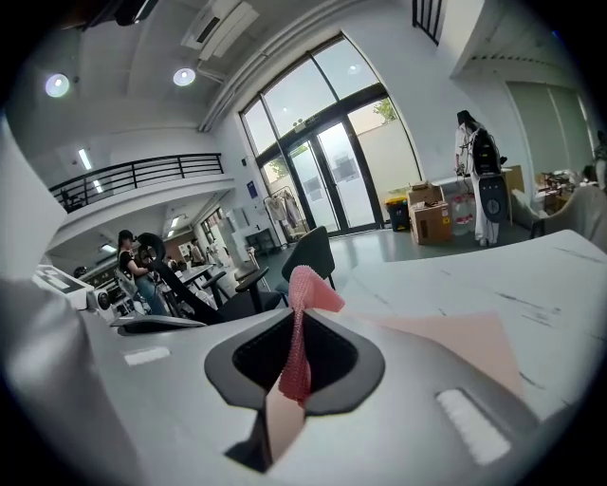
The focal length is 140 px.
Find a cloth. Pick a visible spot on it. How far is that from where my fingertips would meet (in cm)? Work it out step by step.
Where the fingertips would meet: at (291, 307), depth: about 10.7 cm
Cloth: at (275, 206), depth: about 342.7 cm
Forward = object depth - fingertip depth = 342.7 - 10.7 = 332.0 cm
Right of the fingertips: about -60.0 cm
Down from the fingertips: about -85.7 cm
Total distance = sqrt(forward^2 + right^2 + down^2) = sqrt(332.0^2 + (-60.0)^2 + (-85.7)^2) = 348.1 cm
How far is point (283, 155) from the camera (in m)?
3.092
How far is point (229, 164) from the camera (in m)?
3.824
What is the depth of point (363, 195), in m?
2.636
